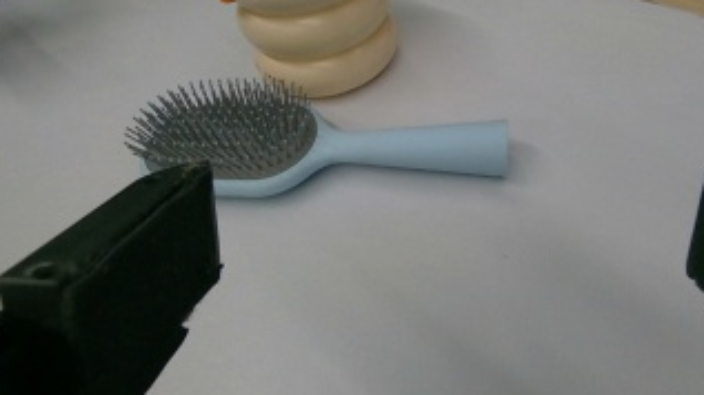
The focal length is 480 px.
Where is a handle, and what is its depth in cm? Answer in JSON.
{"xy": [458, 147], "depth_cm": 25.6}
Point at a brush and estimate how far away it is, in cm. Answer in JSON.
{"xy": [243, 123], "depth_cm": 28.6}
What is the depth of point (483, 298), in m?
0.22
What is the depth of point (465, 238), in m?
0.25
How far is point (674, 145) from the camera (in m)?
0.27
